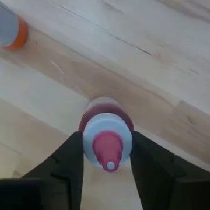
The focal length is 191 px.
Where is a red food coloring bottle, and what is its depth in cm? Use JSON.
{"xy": [105, 135], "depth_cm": 9.3}
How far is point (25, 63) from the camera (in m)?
0.188
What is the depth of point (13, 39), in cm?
16.4
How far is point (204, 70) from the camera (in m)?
0.180
